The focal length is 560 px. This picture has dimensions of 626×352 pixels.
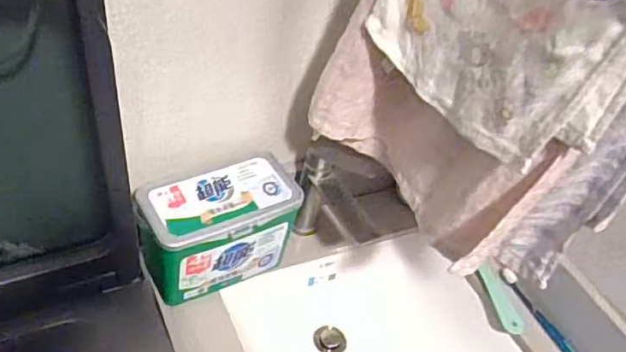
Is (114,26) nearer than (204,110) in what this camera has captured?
Yes

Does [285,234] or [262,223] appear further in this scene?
[285,234]

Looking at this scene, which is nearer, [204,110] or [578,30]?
[578,30]

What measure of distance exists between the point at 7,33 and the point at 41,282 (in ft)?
0.901

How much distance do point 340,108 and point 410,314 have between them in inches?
16.90

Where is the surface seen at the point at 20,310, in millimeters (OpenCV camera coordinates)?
(-331, 152, 582)

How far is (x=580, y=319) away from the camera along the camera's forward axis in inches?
34.14

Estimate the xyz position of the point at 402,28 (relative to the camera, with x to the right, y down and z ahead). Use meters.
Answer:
(0.087, -0.152, 0.631)

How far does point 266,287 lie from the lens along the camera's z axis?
3.290 feet

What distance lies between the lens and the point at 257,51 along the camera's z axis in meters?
0.746

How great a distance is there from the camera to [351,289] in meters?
1.005

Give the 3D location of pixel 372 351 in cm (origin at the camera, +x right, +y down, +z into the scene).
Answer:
(9.8, 30.8, 98.9)

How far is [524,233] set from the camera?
0.716 meters

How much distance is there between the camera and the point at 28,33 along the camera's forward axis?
56.7 centimetres

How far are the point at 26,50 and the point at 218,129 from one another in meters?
0.298

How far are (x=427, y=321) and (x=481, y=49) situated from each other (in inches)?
21.65

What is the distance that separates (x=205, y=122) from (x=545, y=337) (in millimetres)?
595

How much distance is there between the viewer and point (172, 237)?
69.6 centimetres

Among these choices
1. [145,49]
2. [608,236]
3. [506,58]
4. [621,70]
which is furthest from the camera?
[608,236]

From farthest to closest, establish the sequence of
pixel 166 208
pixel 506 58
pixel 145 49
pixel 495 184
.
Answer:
1. pixel 166 208
2. pixel 145 49
3. pixel 495 184
4. pixel 506 58

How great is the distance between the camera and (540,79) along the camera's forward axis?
1.673 feet

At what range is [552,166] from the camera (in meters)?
0.547

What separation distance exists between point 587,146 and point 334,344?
2.017 feet
